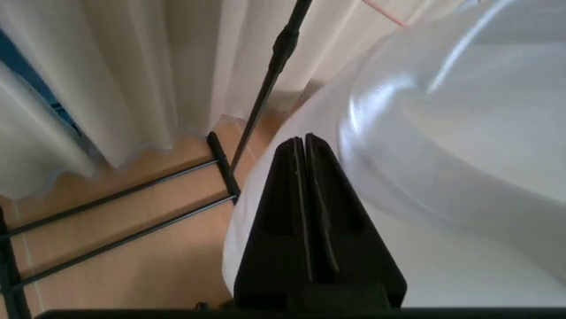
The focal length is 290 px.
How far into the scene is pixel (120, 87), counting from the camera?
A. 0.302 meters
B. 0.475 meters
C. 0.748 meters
C
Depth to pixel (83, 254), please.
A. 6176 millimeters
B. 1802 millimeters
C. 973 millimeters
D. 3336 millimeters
C
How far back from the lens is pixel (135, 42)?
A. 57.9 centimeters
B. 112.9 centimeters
A
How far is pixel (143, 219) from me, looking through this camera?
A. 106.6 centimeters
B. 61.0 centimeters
A
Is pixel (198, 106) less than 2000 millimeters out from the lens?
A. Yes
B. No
A
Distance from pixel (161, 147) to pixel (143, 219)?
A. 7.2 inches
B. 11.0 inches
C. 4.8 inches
B
